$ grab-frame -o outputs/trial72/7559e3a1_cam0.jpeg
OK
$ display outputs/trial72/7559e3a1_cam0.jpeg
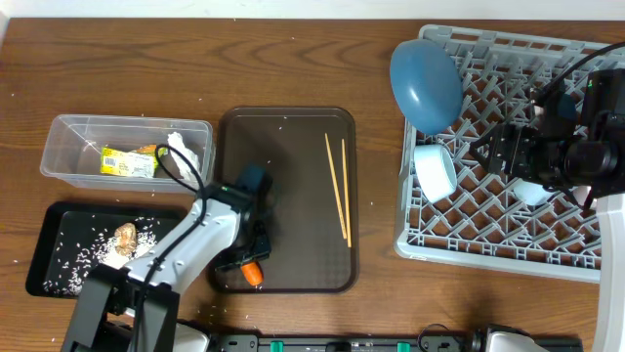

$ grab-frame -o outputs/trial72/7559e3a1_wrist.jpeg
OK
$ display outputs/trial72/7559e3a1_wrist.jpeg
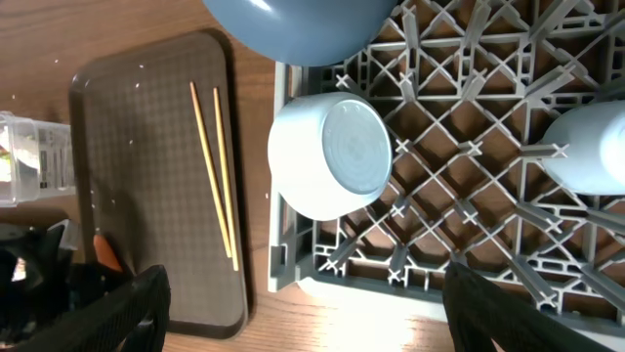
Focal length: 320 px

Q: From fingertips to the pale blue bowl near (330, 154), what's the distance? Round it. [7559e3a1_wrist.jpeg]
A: 16 cm
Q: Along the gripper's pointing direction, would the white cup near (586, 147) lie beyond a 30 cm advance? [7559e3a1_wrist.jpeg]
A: Nope
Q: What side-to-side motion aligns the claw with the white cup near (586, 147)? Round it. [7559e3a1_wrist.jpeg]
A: Right by 19 cm
